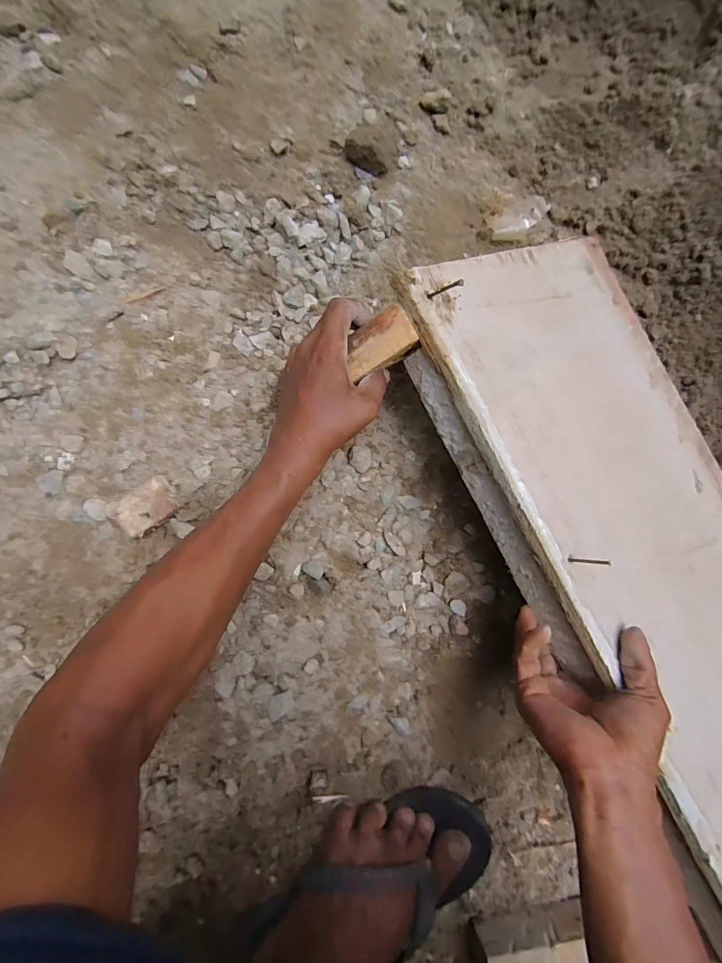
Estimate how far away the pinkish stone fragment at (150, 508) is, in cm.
36.8
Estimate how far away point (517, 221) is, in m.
0.49
